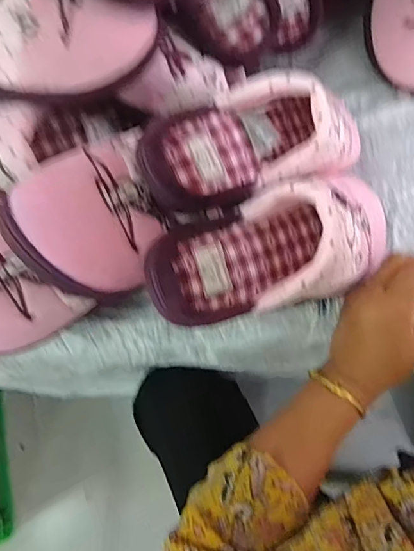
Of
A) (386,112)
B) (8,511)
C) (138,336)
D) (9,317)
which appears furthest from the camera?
(8,511)

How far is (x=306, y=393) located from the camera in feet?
1.222

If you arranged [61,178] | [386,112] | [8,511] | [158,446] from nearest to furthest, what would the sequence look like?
[61,178], [386,112], [158,446], [8,511]

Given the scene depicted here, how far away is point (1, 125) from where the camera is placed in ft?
1.044

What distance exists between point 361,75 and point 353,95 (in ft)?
0.075

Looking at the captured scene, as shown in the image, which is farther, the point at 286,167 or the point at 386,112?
the point at 386,112

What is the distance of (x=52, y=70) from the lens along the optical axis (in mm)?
325

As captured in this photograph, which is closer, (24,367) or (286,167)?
(286,167)

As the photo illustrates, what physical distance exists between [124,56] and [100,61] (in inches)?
0.77

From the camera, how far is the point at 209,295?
1.035ft

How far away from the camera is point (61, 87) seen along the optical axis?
33.5cm

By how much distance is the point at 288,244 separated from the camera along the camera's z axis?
363 millimetres

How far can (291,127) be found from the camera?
15.71 inches

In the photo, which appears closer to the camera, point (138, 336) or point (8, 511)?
point (138, 336)

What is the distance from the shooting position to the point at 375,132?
0.463m

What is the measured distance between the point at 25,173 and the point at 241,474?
0.281 m

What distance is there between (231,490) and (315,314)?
172mm

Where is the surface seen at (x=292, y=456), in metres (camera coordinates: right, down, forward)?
(0.072, 0.151, 0.359)

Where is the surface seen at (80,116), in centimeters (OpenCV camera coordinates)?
(-10.9, -13.8, 39.6)

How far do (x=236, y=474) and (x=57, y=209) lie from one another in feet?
0.790

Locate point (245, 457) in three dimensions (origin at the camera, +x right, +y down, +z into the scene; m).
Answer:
(0.032, 0.149, 0.356)

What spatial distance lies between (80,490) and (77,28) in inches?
32.83

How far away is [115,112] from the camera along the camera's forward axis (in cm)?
41.0
